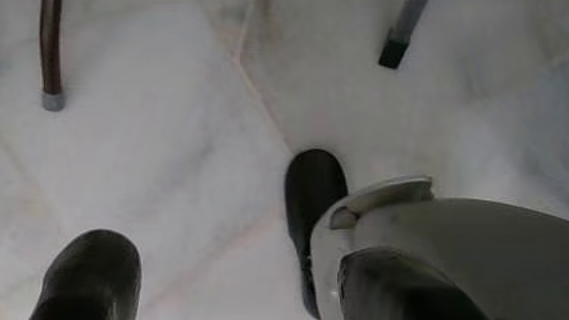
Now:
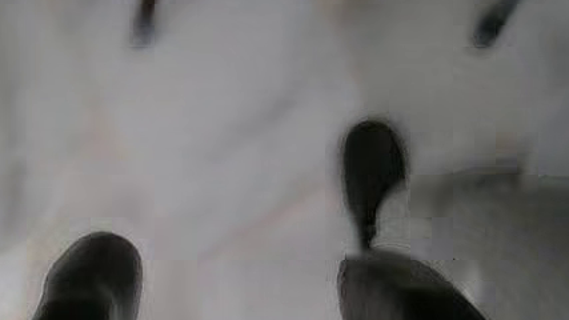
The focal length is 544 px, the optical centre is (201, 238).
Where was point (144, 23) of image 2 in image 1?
[53, 87]
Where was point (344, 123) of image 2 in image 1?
[267, 160]
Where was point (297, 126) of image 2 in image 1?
[220, 168]
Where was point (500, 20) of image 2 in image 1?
[400, 44]
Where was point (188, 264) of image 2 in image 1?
[136, 314]
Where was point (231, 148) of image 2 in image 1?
[159, 198]
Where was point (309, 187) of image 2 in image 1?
[241, 226]
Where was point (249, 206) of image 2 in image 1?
[186, 251]
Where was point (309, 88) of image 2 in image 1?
[226, 130]
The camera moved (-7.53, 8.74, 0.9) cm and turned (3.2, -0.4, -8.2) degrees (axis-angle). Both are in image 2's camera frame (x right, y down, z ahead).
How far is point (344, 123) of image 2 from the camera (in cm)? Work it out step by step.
In image 1: (267, 160)
Lens distortion: small
Without the rotation = (267, 160) rotated by (-3.2, 0.4, 8.2) degrees = (279, 201)
Parallax in y = 201 - 123 = 78 px
Pixels from centre = 201 - 238 = -37 px
Depth = (focal length * move down - pixels from centre * move ahead) / parallax = (544 * 8.74 - (-37) * 0.9) / 78 = (4754.56 - (-33.3)) / 78 = 4787.86 / 78 = 61.4 cm
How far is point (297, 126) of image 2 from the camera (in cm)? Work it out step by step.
In image 1: (220, 168)
Lens distortion: small
Without the rotation = (220, 168) rotated by (-3.2, 0.4, 8.2) degrees = (231, 202)
Parallax in y = 202 - 126 = 76 px
Pixels from centre = 202 - 238 = -36 px
Depth = (focal length * move down - pixels from centre * move ahead) / parallax = (544 * 8.74 - (-36) * 0.9) / 76 = (4754.56 - (-32.4)) / 76 = 4786.96 / 76 = 63.0 cm
